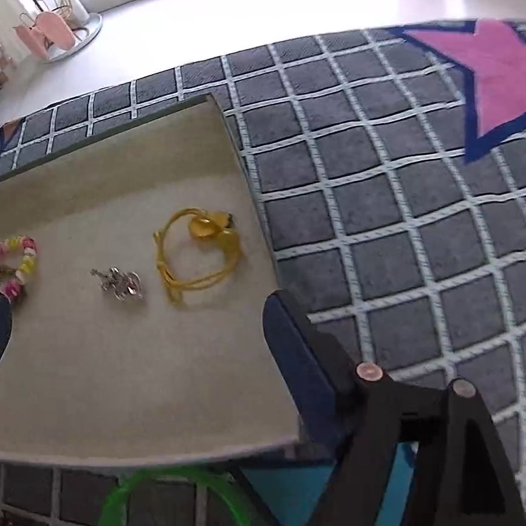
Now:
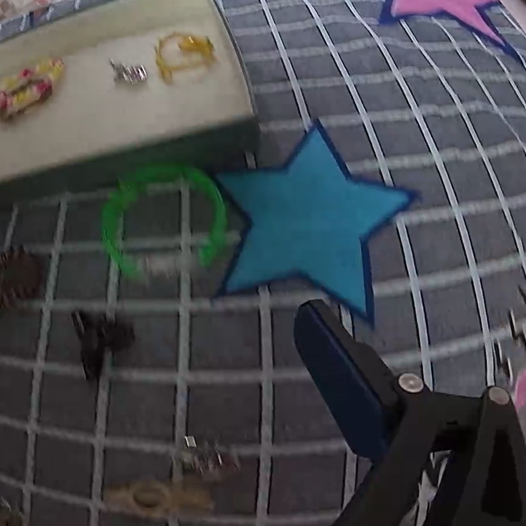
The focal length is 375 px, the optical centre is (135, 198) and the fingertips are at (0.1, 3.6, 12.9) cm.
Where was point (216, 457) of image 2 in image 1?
out of view
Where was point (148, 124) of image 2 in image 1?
[151, 379]
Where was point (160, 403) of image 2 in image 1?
out of view
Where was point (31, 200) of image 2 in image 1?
[18, 461]
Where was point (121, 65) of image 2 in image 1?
[108, 274]
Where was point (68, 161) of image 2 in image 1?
[51, 446]
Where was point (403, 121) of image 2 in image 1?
[493, 350]
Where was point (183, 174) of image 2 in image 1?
[198, 476]
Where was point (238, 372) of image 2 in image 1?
out of view
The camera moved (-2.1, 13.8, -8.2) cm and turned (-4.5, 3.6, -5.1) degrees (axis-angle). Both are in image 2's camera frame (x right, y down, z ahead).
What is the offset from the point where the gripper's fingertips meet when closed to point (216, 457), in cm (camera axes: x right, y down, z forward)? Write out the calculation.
In image 1: out of view, so can't triangulate
Depth ≈ 14.8 cm
Right of the camera ≈ 3.9 cm
Down from the camera ≈ 12.7 cm
From the fingertips = (right, down, depth) - fingertips = (3.9, 12.7, 14.8) - (0.1, 3.6, 12.9) = (3.8, 9.1, 1.9) cm
Is that point where the fingertips would close? no
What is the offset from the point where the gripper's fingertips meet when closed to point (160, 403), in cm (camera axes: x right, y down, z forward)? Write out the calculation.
In image 1: out of view, so can't triangulate
Depth ≈ 17.3 cm
Right of the camera ≈ 1.3 cm
Down from the camera ≈ 10.6 cm
From the fingertips = (right, down, depth) - fingertips = (1.3, 10.6, 17.3) - (0.1, 3.6, 12.9) = (1.2, 7.0, 4.4) cm
Is that point where the fingertips would close? no
